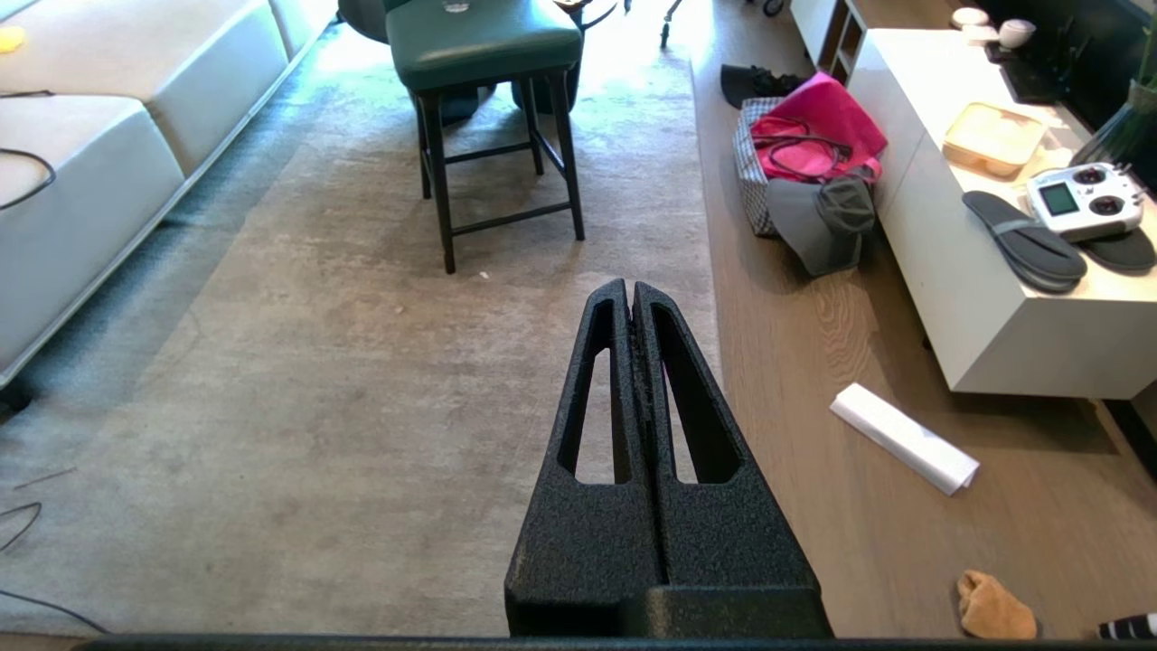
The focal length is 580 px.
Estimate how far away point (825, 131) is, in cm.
180.3
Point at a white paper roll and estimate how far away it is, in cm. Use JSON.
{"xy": [904, 437], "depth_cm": 127.9}
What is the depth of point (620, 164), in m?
2.02
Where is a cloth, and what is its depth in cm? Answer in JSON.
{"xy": [997, 605], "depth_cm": 103.5}
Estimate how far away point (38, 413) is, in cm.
136.4
